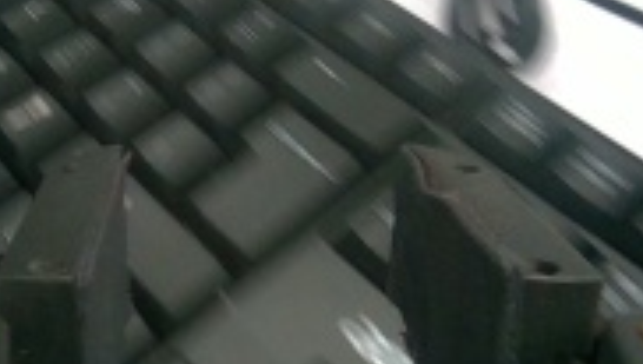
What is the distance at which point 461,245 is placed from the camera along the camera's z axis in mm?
87

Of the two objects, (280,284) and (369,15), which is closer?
(280,284)

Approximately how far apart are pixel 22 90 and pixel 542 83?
13.8 cm

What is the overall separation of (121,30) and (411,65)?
7.1cm

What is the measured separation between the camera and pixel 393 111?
6.95 inches

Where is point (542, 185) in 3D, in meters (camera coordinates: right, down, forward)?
(0.045, 0.001, 0.171)

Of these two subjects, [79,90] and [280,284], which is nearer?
[280,284]

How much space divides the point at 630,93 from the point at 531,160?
0.065 metres

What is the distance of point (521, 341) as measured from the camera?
7.8 cm

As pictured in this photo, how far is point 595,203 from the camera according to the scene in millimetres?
166

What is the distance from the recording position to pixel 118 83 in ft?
0.576

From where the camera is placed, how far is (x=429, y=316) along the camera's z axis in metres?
0.095

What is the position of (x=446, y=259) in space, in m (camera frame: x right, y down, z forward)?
(0.014, 0.009, 0.091)

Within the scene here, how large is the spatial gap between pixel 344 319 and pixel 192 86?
6.5 centimetres

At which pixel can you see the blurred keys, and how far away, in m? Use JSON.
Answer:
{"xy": [30, 22], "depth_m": 0.185}

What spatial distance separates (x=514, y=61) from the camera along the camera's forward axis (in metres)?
0.205

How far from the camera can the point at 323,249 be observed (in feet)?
0.516

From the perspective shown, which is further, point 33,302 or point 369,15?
point 369,15
